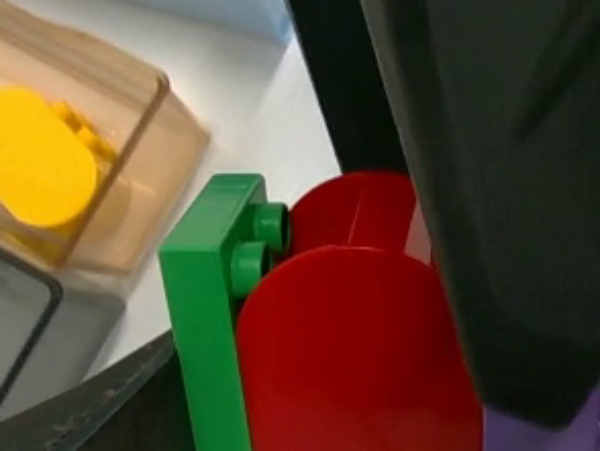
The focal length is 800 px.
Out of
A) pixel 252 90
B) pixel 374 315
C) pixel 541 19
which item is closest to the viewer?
pixel 541 19

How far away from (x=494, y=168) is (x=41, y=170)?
0.284m

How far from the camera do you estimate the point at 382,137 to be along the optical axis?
0.154 meters

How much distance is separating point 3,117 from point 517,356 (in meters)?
0.298

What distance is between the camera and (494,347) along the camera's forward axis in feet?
0.266

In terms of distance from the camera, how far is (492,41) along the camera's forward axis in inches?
2.72

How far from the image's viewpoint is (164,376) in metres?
0.126

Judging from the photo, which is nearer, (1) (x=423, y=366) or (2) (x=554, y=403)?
(2) (x=554, y=403)

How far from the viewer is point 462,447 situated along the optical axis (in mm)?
124

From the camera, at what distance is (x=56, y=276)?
0.297 metres

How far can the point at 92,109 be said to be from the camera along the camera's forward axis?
14.49 inches

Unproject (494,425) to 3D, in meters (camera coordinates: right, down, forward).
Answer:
(0.030, 0.031, 0.120)

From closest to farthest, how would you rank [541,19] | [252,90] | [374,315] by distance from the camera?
[541,19]
[374,315]
[252,90]

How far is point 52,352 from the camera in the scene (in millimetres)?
354

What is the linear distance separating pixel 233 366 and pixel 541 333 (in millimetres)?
60

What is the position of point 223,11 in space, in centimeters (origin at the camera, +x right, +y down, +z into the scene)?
(-3.0, -8.8, 34.2)

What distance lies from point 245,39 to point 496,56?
0.302 metres

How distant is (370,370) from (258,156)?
0.238m

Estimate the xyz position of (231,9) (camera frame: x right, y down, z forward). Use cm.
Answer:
(-2.6, -8.7, 33.6)

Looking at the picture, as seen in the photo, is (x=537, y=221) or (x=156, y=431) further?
(x=156, y=431)

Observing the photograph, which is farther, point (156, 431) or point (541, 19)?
point (156, 431)

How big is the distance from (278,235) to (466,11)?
75 mm

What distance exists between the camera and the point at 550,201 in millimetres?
75
